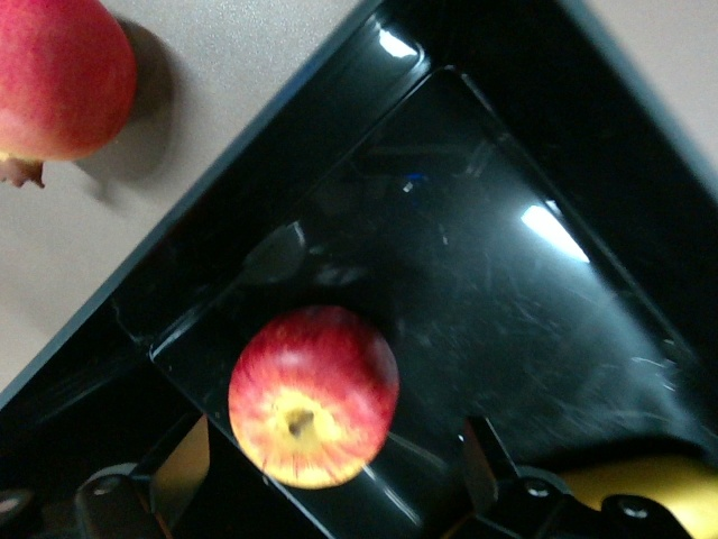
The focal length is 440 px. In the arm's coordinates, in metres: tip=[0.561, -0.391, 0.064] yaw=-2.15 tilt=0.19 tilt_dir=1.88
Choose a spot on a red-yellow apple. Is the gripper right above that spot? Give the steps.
Red-yellow apple: at (313, 395)
Where the gripper would land: (335, 438)
Offset right in the picture ≈ -0.007 m
Offset up in the picture ≈ 0.018 m
Picture right, in the arm's axes = (cos(yaw), sin(yaw)) = (cos(-2.15), sin(-2.15)) = (-0.547, -0.837)
Picture up, in the arm's axes = (-sin(yaw), cos(yaw)) = (0.837, -0.547)
Move = offset right × picture right + offset up × picture up = -0.007 × (-0.547, -0.837) + 0.018 × (0.837, -0.547) = (0.019, -0.004) m
Target = tip + move = (0.561, -0.391) + (0.019, -0.004) = (0.580, -0.395) m
Distance to move = √(0.019² + (-0.004)²) = 0.019 m
Lined up (within 0.02 m)? 0.019 < 0.02, so yes
